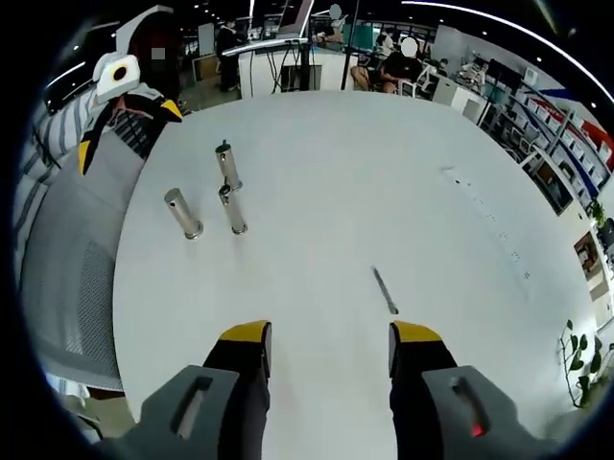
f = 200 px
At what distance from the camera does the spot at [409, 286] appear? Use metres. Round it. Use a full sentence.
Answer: The spot at [409, 286] appears at a camera distance of 0.20 m.
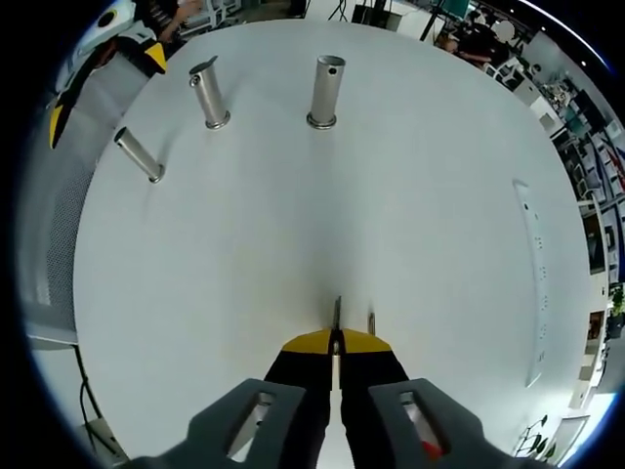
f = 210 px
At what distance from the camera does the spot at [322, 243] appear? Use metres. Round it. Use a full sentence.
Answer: The spot at [322, 243] appears at a camera distance of 0.14 m.
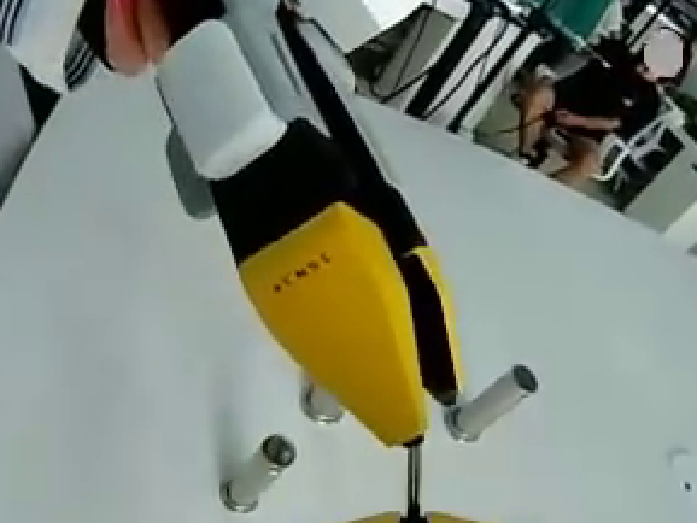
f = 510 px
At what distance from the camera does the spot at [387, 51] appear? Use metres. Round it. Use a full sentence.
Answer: The spot at [387, 51] appears at a camera distance of 2.55 m.
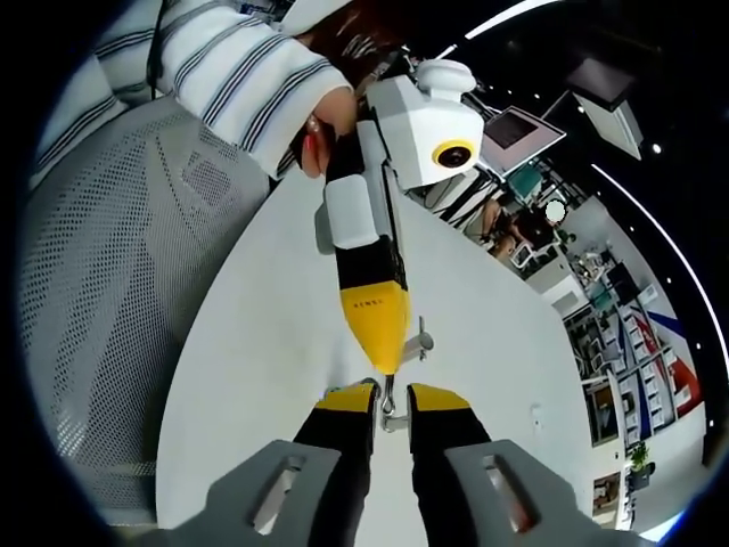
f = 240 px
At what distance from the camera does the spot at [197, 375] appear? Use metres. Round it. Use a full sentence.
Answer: The spot at [197, 375] appears at a camera distance of 0.15 m.
